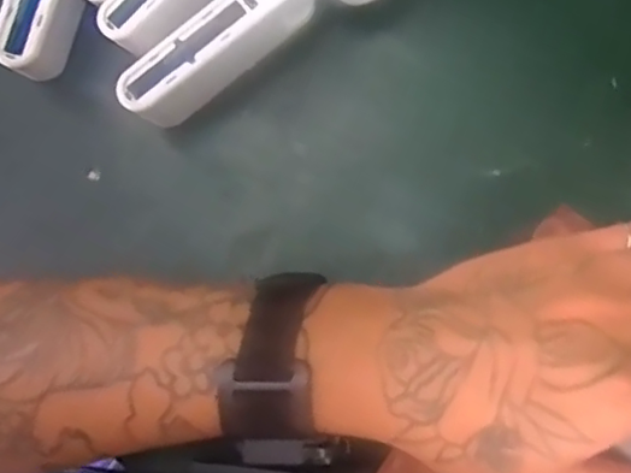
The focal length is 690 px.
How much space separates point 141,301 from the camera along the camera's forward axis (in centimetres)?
29.8

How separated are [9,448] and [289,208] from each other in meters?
0.151

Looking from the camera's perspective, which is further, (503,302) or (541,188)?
(541,188)

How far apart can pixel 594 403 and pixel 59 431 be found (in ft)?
0.651

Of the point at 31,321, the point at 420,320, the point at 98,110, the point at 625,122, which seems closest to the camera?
the point at 420,320

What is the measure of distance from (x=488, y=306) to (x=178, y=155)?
18.4 cm

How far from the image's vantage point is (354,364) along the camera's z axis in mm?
267

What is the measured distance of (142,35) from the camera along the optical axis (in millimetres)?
341

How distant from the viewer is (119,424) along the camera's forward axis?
287 millimetres

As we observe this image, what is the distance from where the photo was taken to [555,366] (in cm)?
23.3

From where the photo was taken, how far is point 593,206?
1.092 feet

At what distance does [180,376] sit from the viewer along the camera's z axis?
279 millimetres

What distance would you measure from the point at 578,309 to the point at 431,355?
0.181 feet

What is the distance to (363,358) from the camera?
26.7 centimetres

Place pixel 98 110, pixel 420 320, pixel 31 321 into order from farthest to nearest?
pixel 98 110
pixel 31 321
pixel 420 320

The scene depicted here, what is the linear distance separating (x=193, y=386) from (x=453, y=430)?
0.098 m

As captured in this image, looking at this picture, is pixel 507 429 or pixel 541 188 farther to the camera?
pixel 541 188

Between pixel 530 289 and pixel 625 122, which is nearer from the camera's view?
pixel 530 289

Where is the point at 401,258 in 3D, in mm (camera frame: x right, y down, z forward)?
(44, 10, 348)

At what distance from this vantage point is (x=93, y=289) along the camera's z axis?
301 mm

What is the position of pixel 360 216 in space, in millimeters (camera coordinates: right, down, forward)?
(24, -11, 355)

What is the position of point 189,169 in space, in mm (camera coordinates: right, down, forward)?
(-62, -35, 364)

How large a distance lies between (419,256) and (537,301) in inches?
3.99
